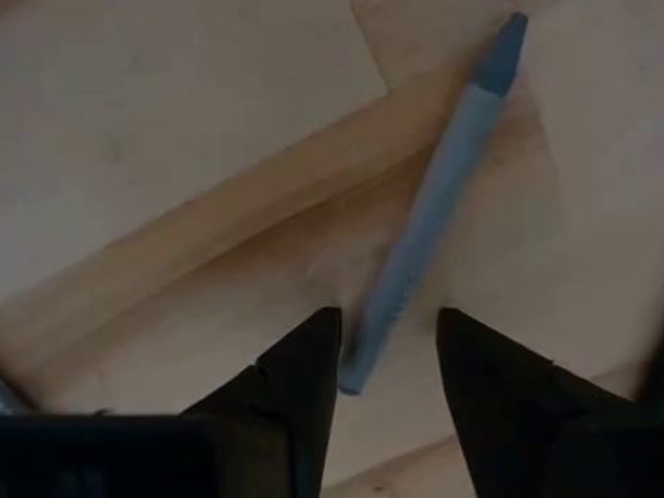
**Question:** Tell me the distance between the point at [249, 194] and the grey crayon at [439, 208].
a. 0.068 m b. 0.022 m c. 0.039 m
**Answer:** c.

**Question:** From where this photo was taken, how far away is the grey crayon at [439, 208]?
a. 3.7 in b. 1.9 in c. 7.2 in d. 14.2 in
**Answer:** a.

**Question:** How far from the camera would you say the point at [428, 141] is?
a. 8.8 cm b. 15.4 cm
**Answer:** a.

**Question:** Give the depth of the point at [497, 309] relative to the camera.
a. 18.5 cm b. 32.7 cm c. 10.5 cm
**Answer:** c.

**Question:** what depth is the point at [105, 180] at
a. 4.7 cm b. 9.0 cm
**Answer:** b.

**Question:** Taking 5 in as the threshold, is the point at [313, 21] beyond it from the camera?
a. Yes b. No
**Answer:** b.

